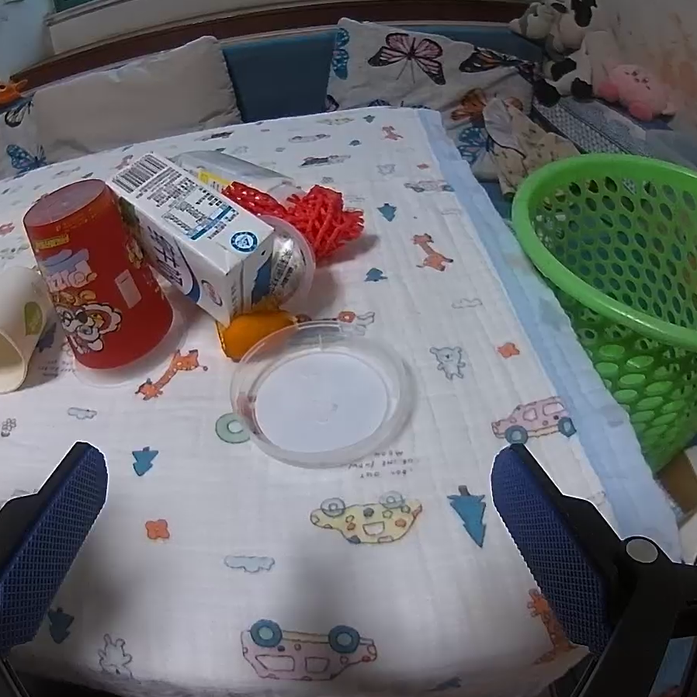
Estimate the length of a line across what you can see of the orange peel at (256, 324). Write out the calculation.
Real size ≈ 4.2 cm
Edges: (222, 346), (281, 309)
Apparent size = √((281 − 222)² + (346 − 309)²) = 70 px
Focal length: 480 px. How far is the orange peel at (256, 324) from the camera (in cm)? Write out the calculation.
Distance = focal length × real size ÷ apparent size = 480 × 4.2 ÷ 70 = 28.8 cm
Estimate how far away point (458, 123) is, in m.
1.135
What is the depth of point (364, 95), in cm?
119.0
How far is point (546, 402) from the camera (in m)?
0.237
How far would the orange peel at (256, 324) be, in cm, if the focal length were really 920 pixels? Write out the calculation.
Distance = focal length × real size ÷ apparent size = 920 × 4.2 ÷ 70 = 55.2 cm
